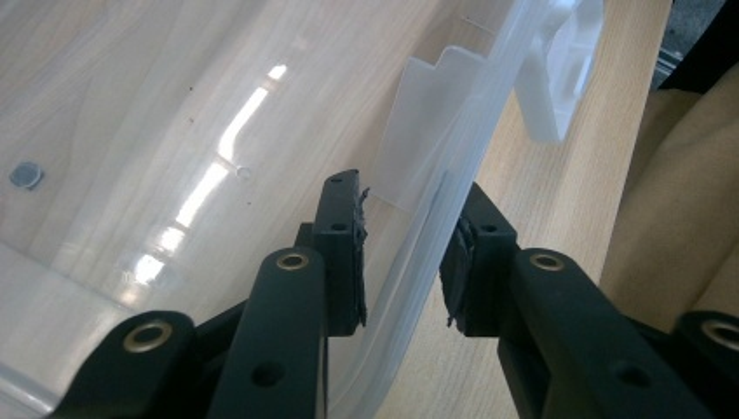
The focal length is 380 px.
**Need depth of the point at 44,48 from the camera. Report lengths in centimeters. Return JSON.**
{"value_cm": 18.2}

